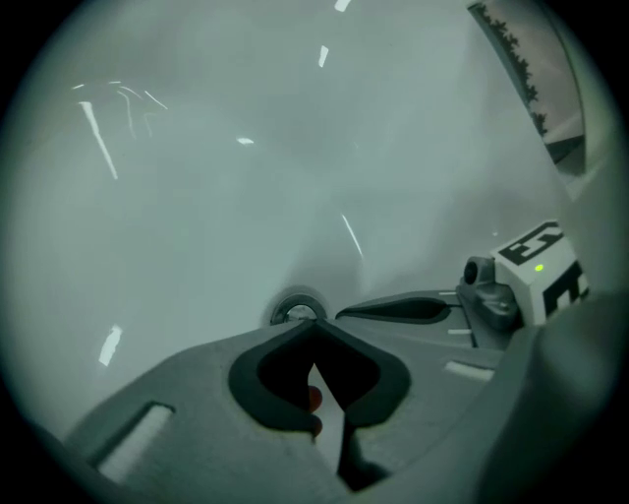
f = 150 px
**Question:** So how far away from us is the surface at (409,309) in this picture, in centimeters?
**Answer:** approximately 11.1 centimeters

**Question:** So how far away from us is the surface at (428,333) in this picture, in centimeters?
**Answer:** approximately 6.8 centimeters

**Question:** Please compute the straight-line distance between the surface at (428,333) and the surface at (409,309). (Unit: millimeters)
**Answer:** approximately 45 millimeters

